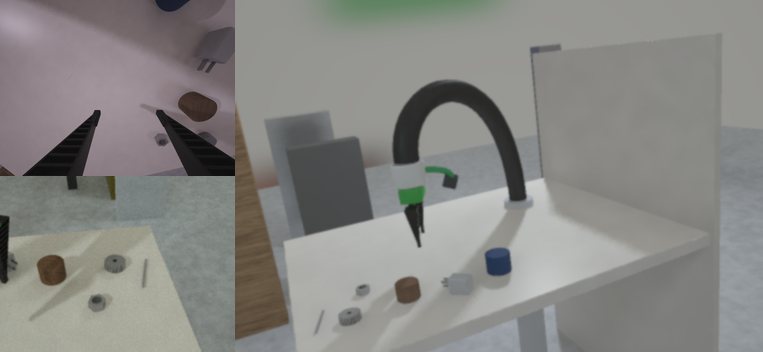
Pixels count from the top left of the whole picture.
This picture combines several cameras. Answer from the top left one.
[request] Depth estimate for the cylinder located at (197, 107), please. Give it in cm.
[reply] Roughly 16.0 centimetres from the viewpoint.
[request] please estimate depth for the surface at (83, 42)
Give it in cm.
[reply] Approximately 16.1 centimetres.
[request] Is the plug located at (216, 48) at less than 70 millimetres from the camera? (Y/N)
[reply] N
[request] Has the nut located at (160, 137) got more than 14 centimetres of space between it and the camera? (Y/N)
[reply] Y
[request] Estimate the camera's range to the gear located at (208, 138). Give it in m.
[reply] It's roughly 0.209 metres from the lens.
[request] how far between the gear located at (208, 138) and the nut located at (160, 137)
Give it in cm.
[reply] Roughly 10.5 centimetres in a straight line.
